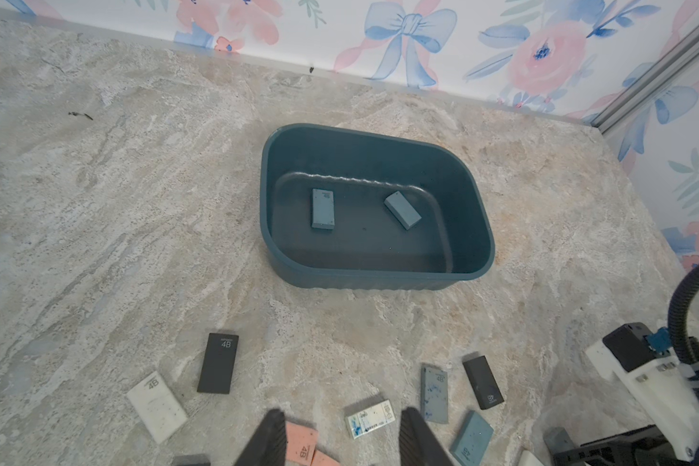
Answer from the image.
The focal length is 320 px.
Question: Drawing a vertical line through the blue eraser @ (406, 214), how many of the black eraser @ (216, 373) and the blue eraser @ (406, 214) lie strictly to its right in the picture: none or one?
Answer: None.

Question: If the black eraser @ (216, 373) slid steadily rightward across the picture while the blue eraser @ (406, 214) stayed put, would their side-to-side gap shrink at first?
Answer: Yes.

Question: Suppose someone insists the blue eraser @ (406, 214) is not farther from the camera than the black eraser @ (216, 373). Are they right or wrong?
Answer: Wrong.

Question: If a radar at the camera scanned the scene, which of the blue eraser @ (406, 214) or the pink eraser @ (302, 437) would give the longer echo delay?
Answer: The blue eraser.

